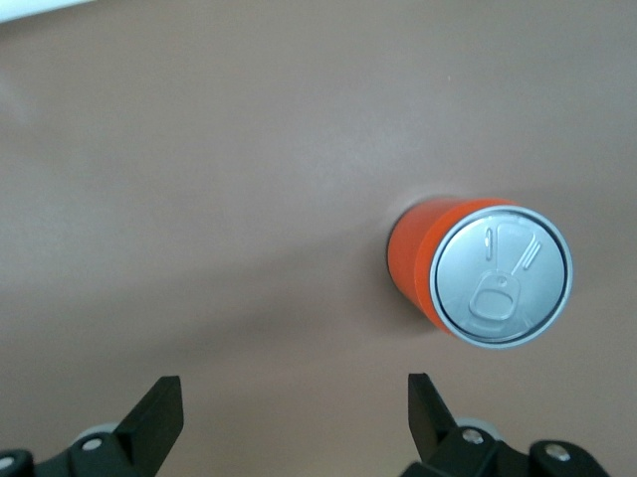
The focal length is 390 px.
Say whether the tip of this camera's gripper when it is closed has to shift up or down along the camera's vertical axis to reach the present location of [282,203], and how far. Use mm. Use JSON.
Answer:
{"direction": "up", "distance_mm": 119}

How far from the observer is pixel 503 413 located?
2.202 ft

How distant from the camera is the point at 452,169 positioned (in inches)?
24.30

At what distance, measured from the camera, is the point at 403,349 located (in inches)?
25.76

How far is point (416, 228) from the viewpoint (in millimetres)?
517

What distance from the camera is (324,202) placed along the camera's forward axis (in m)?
0.622

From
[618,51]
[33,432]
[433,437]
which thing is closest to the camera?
[433,437]

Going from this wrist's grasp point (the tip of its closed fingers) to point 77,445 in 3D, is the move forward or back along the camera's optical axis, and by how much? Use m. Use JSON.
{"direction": "back", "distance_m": 0.036}

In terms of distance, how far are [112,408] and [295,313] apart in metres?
0.360

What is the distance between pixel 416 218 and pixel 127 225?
0.455 metres

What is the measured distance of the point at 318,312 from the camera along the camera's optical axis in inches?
25.36

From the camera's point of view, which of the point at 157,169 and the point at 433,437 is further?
the point at 157,169

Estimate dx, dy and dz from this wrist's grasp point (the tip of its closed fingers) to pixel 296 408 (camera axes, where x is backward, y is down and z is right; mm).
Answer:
(-501, 233, -32)

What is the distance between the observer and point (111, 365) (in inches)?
25.62

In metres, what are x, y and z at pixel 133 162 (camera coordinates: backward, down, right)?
(-0.610, -0.124, -0.298)

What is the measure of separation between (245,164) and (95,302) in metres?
0.342

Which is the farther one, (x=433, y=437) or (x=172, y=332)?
(x=172, y=332)

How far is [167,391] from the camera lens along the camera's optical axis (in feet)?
0.449

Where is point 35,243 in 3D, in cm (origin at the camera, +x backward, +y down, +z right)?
(-62.3, 0.6, -46.7)

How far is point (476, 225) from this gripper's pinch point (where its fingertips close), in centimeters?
33.2

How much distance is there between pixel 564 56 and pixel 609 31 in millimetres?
75

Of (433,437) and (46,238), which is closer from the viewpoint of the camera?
(433,437)

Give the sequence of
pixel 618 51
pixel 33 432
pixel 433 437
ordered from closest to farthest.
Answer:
pixel 433 437, pixel 618 51, pixel 33 432

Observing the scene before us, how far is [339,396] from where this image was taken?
0.663m

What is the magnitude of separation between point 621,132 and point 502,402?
491 millimetres

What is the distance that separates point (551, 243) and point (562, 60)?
351 mm

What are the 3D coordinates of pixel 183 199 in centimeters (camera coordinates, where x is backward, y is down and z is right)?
(-61.8, -6.6, -22.1)
